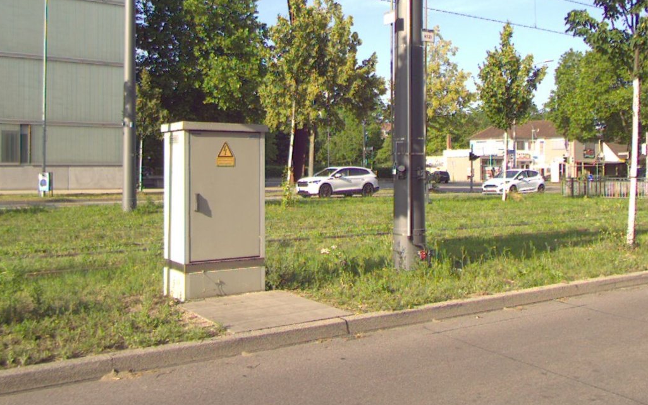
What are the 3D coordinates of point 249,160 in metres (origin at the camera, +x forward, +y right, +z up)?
(6.28, -0.76, 0.41)

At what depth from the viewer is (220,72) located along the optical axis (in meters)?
39.5

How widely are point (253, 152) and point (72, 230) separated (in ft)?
22.3

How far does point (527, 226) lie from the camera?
45.2 feet

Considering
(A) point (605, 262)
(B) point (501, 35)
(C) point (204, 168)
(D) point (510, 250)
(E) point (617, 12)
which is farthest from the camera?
(B) point (501, 35)

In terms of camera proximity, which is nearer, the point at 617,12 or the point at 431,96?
the point at 617,12

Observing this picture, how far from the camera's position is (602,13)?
10.6 metres

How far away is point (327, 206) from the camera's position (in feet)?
59.3

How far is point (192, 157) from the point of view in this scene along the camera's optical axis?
5.90 metres

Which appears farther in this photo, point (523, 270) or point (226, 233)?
point (523, 270)

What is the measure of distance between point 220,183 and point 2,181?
31831 mm

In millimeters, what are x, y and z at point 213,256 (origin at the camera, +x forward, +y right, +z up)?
(6111, -1093, -515)

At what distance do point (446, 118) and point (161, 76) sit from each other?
20442mm

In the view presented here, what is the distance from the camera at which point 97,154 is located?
119 feet

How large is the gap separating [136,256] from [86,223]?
193 inches

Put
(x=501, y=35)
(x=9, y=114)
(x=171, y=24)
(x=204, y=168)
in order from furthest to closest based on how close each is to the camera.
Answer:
(x=171, y=24) > (x=9, y=114) > (x=501, y=35) > (x=204, y=168)

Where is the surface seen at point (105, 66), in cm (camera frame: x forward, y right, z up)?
(3621, -1326, 791)

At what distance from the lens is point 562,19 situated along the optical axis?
1070 centimetres

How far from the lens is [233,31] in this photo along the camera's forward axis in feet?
134

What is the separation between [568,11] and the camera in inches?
418

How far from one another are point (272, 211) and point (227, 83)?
2465 cm

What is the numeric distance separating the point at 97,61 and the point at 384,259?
1288 inches
